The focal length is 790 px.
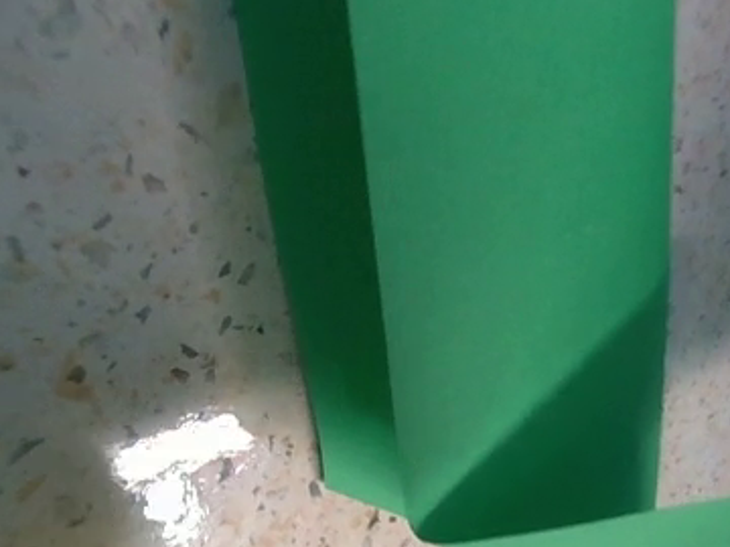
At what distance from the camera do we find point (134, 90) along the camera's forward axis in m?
0.090

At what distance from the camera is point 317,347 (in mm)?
108

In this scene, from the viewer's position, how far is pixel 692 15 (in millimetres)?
162

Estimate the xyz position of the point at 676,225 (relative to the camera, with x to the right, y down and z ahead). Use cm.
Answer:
(7.0, -1.1, 17.4)

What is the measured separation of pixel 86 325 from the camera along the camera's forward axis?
91mm

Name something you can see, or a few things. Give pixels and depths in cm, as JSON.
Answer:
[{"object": "bright green folded paper sheet", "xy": [481, 138], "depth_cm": 10.5}]

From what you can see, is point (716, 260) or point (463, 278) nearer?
point (463, 278)

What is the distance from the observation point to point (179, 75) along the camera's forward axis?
0.093 metres

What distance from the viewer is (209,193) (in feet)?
0.323

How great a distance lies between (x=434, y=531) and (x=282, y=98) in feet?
0.211

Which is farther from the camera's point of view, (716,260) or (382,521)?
(716,260)

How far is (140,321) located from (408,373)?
1.34 inches

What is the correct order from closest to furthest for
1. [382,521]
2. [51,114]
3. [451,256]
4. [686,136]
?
1. [51,114]
2. [451,256]
3. [382,521]
4. [686,136]

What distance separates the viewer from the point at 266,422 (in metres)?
0.110

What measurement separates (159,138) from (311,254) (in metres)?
0.023

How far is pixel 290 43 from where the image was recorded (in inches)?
3.62

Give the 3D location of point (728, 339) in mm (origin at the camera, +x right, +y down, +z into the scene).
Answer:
(99, 18, 206)

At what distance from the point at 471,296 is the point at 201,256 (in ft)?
0.121
